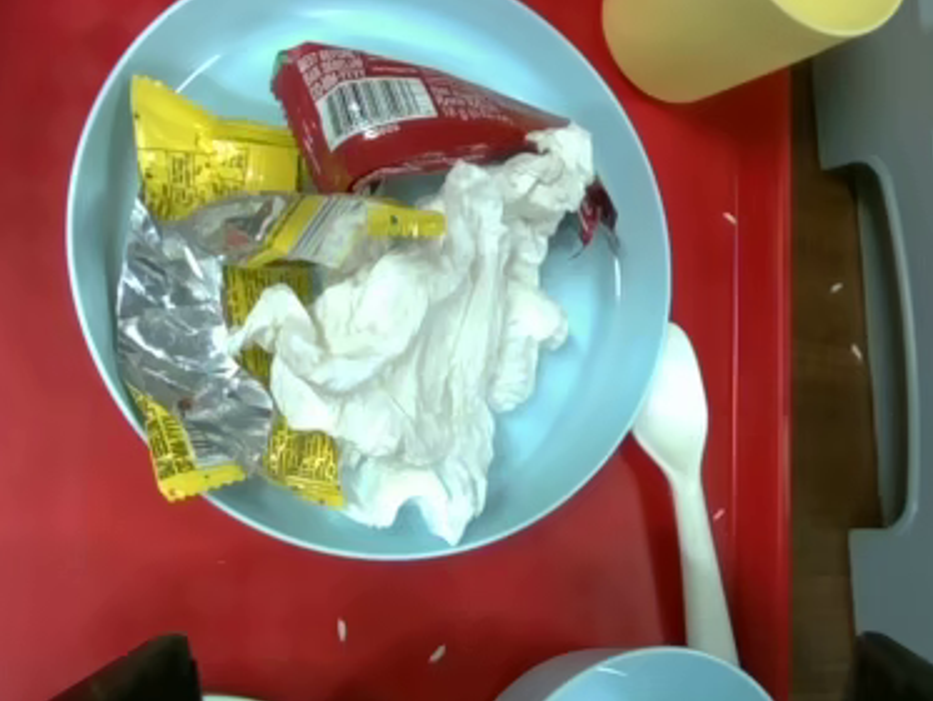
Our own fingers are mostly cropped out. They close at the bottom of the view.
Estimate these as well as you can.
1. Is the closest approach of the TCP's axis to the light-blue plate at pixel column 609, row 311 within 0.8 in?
No.
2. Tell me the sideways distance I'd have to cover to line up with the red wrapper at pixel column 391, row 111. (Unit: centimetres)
About 3.7 cm left.
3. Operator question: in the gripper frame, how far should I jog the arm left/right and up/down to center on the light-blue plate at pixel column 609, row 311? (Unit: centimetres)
Shift 2.9 cm right and 3.1 cm down.
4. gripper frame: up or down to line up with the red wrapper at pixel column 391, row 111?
It's up.
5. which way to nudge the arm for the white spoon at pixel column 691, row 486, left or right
From what I can see, right.
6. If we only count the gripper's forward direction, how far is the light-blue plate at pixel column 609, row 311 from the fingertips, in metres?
0.201 m forward.
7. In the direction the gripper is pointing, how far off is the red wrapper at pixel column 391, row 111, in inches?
I'd say 6.5 in.
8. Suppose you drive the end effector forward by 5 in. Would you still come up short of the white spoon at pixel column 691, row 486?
Yes.
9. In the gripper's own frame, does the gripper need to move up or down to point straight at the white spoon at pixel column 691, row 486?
Move down.
